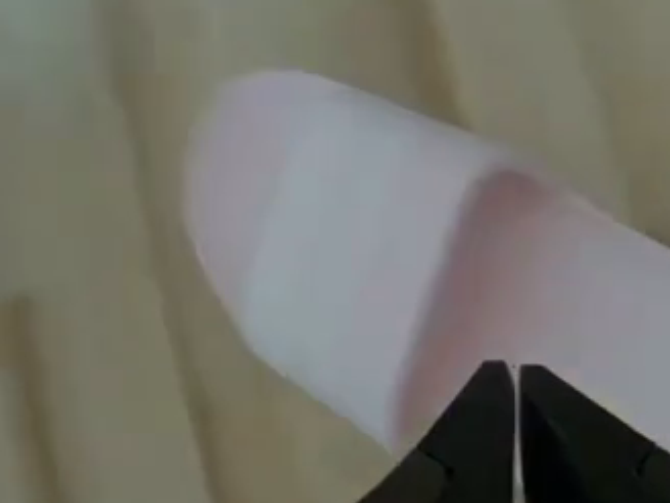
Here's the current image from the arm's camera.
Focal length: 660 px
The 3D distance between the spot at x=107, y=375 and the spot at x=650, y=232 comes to 22.6 cm.
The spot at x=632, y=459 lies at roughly 6.6 cm from the camera.
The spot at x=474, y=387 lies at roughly 9.2 cm from the camera.
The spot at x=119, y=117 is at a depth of 30.6 cm.
